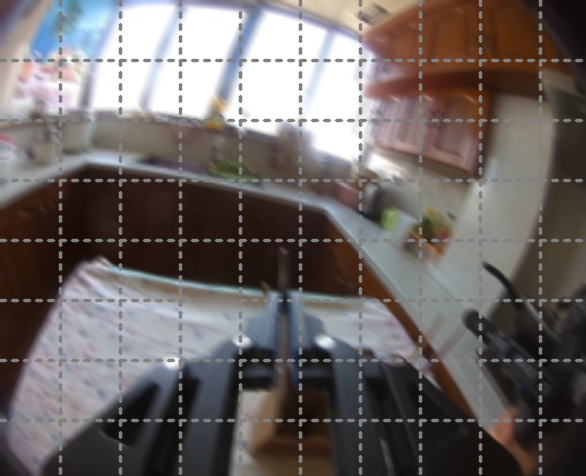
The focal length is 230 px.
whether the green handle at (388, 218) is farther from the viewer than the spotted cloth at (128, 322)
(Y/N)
Y
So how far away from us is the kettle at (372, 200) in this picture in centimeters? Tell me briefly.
It's roughly 132.1 cm from the lens.
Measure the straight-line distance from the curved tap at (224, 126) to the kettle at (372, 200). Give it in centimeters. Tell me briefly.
That's roughly 108.9 cm.
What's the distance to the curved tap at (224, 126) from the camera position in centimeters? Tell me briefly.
Estimated at 136.4 cm.
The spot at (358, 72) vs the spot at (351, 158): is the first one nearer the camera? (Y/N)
Y
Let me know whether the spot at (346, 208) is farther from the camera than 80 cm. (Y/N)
Y
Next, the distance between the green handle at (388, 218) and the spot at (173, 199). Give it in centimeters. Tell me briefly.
Estimated: 107.6 cm.
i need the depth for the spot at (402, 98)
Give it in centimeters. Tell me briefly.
Looks like 103.1 cm.
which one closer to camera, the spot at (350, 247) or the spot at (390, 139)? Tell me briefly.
That's the spot at (350, 247).
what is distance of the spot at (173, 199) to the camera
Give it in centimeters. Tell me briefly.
About 106.7 cm from the camera.
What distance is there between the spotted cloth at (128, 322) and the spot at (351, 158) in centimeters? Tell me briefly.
Close to 196.2 cm.
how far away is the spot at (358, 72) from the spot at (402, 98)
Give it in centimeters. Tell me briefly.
Straight line: 56.3 cm.
